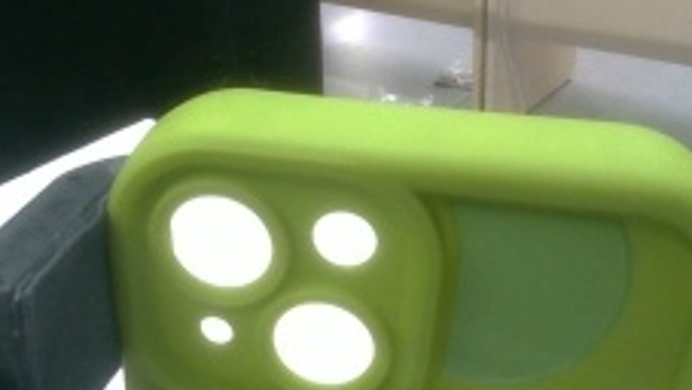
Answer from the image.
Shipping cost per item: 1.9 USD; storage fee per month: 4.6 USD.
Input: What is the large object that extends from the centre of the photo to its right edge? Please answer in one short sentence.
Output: It is a lime-green phone case.
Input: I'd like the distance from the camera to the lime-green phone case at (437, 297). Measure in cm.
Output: 8.0 centimetres
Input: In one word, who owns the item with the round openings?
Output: Unknown
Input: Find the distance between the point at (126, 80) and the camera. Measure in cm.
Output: 149.6 centimetres
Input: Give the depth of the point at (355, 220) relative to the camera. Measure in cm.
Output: 7.9 centimetres
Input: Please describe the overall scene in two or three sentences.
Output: A bright green phone case with rounded corners fills much of the view, and its camera openings appear bright white. A dark, block-like object is at the left edge beside a white area. Behind the case are a very dark area on the left and a tan, panel-like structure with a grey surface on the right.
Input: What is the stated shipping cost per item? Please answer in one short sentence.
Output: The shipping cost per item is 1.9 USD.
